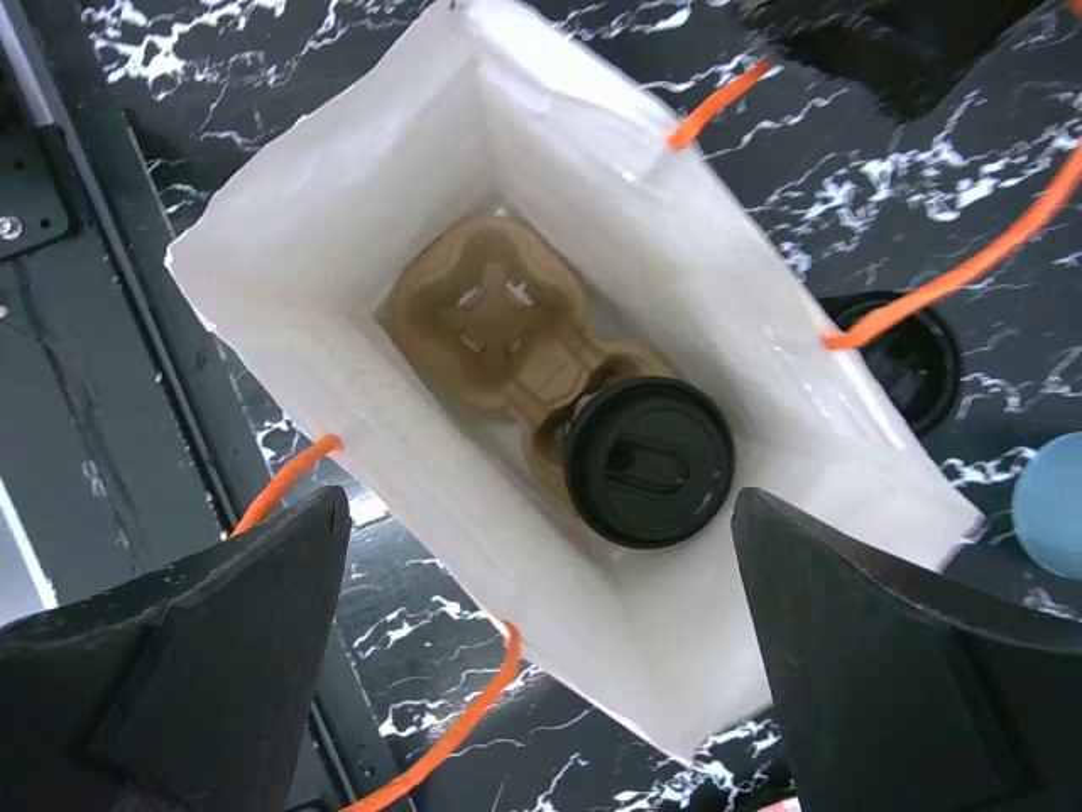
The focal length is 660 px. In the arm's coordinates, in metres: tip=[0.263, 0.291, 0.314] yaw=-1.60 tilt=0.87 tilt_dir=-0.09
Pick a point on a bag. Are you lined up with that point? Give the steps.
Bag: at (486, 114)
Where the gripper would land, going straight down: (517, 439)
Gap right in the picture: about -0.014 m
Gap up in the picture: about 0.136 m
Picture right, in the arm's axes = (cos(yaw), sin(yaw)) = (cos(-1.60), sin(-1.60)) = (-0.029, -1.000)
Picture up, in the arm's axes = (-sin(yaw), cos(yaw)) = (1.000, -0.029)
Move = gap right * picture right + gap up * picture up = -0.014 * (-0.029, -1.000) + 0.136 * (1.000, -0.029) = (0.136, 0.010) m
Target = tip + move = (0.263, 0.291) + (0.136, 0.010) = (0.399, 0.301) m
Length of the move = sqrt(0.136^2 + 0.010^2) = 0.136 m
Lined up (within 0.02 m)? 0.136 >= 0.02, so no
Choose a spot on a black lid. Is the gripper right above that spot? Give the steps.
Black lid: at (648, 452)
Where the gripper would land, going straight down: (517, 439)
Gap right in the picture: about 0.062 m
Gap up in the picture: about -0.001 m
Picture right, in the arm's axes = (cos(yaw), sin(yaw)) = (cos(-1.60), sin(-1.60)) = (-0.029, -1.000)
Picture up, in the arm's axes = (-sin(yaw), cos(yaw)) = (1.000, -0.029)
Move = gap right * picture right + gap up * picture up = 0.062 * (-0.029, -1.000) + (-0.001) * (1.000, -0.029) = (-0.003, -0.062) m
Target = tip + move = (0.263, 0.291) + (-0.003, -0.062) = (0.260, 0.229) m
Length of the move = sqrt((-0.003)^2 + (-0.062)^2) = 0.062 m
Lined up (within 0.02 m)? 0.062 >= 0.02, so no
